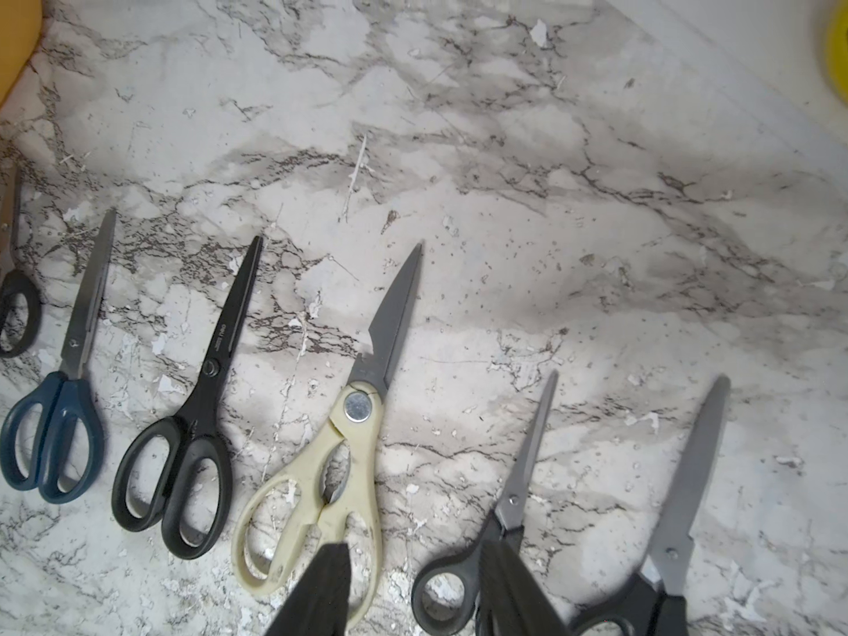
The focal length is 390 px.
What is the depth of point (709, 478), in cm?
18.5
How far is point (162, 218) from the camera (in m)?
0.238
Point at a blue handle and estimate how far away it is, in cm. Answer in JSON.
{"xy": [73, 408], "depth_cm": 23.5}
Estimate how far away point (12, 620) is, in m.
0.248
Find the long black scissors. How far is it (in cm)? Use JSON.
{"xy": [647, 608], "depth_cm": 18.2}
